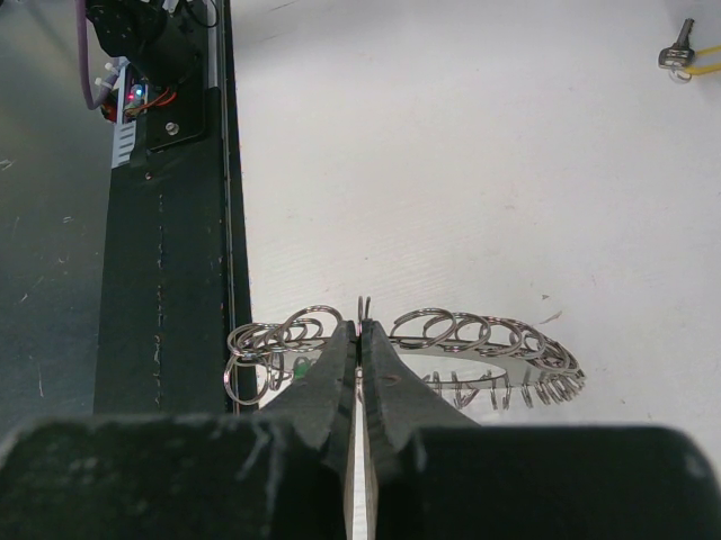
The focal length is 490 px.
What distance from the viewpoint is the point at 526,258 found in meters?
0.370

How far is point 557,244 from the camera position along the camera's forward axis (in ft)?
1.205

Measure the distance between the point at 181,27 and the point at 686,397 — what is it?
60.6 cm

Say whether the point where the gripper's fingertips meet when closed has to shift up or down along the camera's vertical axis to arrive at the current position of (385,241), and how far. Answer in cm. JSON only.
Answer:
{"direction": "up", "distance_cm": 4.3}

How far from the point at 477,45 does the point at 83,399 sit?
0.483 meters

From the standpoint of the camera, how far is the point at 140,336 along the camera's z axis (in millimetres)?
437

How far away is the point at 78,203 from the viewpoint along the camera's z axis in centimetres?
51.9

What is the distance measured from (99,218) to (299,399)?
496 millimetres

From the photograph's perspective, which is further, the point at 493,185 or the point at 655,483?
the point at 493,185

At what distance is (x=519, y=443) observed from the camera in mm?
32

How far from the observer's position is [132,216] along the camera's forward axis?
489mm

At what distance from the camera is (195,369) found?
16.21 inches

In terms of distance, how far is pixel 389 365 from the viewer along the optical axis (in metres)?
0.106

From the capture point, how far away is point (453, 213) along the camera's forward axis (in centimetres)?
39.9

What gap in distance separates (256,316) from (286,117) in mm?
204

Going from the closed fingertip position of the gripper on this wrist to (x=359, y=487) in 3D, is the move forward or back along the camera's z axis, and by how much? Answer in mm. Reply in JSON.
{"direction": "back", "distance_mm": 68}

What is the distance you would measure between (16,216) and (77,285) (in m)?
0.139

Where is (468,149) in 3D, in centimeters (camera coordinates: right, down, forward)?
(9.2, -10.4, 41.7)

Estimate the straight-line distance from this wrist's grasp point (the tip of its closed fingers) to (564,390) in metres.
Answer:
0.232

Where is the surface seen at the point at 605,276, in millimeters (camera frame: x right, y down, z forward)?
(178, 5, 350)

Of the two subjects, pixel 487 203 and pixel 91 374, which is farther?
pixel 91 374

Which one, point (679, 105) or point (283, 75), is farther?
point (283, 75)

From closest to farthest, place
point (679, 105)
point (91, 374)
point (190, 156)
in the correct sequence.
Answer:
point (679, 105), point (91, 374), point (190, 156)

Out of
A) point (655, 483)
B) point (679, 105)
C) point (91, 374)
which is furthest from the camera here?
point (91, 374)

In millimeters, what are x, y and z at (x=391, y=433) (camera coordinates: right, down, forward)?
(4, 24, 70)

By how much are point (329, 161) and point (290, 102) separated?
8.8 cm

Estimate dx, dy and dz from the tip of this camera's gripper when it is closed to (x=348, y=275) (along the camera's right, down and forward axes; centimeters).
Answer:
(-1.0, -1.5, 25.5)
